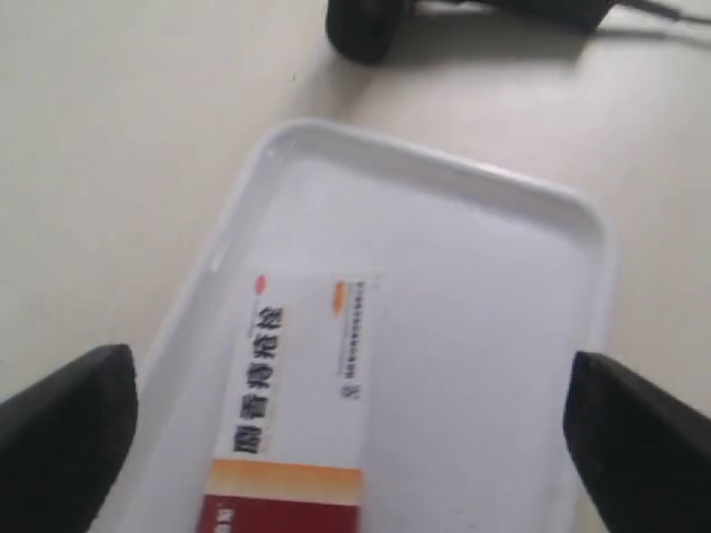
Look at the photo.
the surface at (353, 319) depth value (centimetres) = 23
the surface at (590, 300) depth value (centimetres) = 26
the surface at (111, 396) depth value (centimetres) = 9
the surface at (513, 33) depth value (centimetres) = 33
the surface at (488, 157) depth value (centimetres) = 30
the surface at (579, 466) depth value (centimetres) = 8
